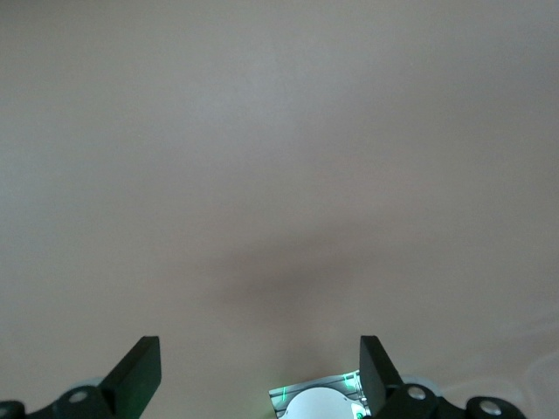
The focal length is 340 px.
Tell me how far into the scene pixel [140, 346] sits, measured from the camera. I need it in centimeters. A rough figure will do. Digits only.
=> 14
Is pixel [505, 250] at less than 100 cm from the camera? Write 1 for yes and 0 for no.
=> 1
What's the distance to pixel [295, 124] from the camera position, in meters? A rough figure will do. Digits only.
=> 0.59
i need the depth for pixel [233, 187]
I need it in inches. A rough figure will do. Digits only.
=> 24
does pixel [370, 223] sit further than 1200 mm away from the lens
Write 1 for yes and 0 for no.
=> 0
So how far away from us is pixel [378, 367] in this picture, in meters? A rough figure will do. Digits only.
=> 0.12
